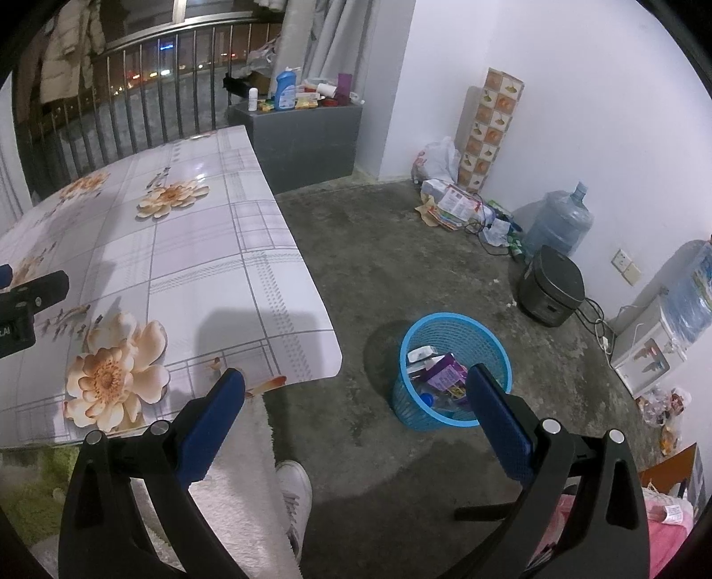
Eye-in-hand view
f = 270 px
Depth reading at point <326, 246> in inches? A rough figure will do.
39 inches.
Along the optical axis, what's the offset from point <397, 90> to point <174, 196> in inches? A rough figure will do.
-28 inches.
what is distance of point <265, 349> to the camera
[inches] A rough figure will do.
7 inches.
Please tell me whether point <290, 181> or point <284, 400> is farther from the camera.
Point <290, 181>.
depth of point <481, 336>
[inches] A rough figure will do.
22 inches.
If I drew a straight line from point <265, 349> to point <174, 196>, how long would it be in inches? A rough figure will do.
11 inches.
